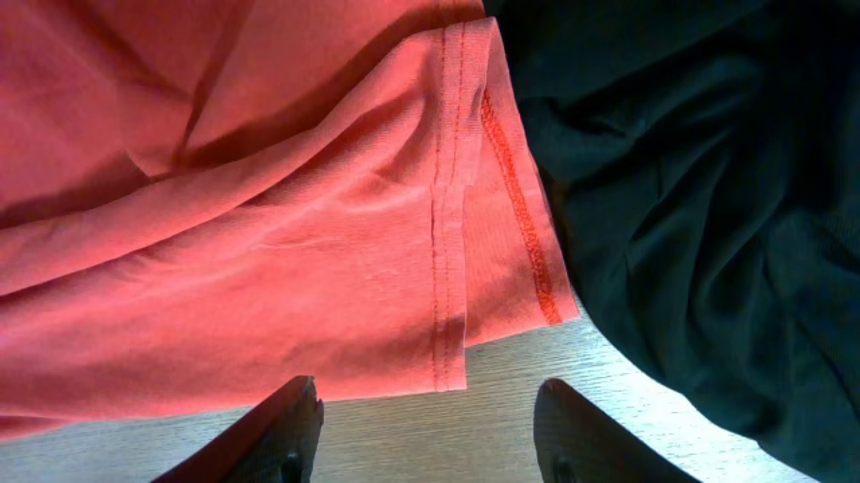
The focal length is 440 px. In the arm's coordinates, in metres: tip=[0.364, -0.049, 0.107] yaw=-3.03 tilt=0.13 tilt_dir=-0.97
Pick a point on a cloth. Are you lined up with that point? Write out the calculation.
Cloth: pixel (276, 222)
Where the gripper would land: (442, 244)
Error right in the image ≈ -0.068 m
Error up in the image ≈ 0.014 m
Image right, in the arm's axes = (cos(yaw), sin(yaw)) = (cos(-3.03), sin(-3.03)) = (-0.994, -0.111)
Image up, in the arm's axes = (-sin(yaw), cos(yaw)) = (0.111, -0.994)
Move = error right × image right + error up × image up = -0.068 × (-0.994, -0.111) + 0.014 × (0.111, -0.994) = (0.069, -0.006) m
Target = tip + move = (0.364, -0.049) + (0.069, -0.006) = (0.433, -0.055) m
Distance to move = √(0.069² + (-0.006)²) = 0.069 m
Lined up (within 0.02 m)? 0.069 ≥ 0.02, so no
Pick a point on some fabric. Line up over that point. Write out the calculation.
Fabric: pixel (688, 98)
Where the gripper would land: (442, 244)
Error right in the image ≈ 0.087 m
Error up in the image ≈ 0.065 m
Image right, in the arm's axes = (cos(yaw), sin(yaw)) = (cos(-3.03), sin(-3.03)) = (-0.994, -0.111)
Image up, in the arm's axes = (-sin(yaw), cos(yaw)) = (0.111, -0.994)
Move = error right × image right + error up × image up = 0.087 × (-0.994, -0.111) + 0.065 × (0.111, -0.994) = (-0.079, -0.074) m
Target = tip + move = (0.364, -0.049) + (-0.079, -0.074) = (0.285, -0.123) m
Distance to move = √((-0.079)² + (-0.074)²) = 0.108 m
Lined up to begin with (within 0.02 m)? 0.108 ≥ 0.02, so no
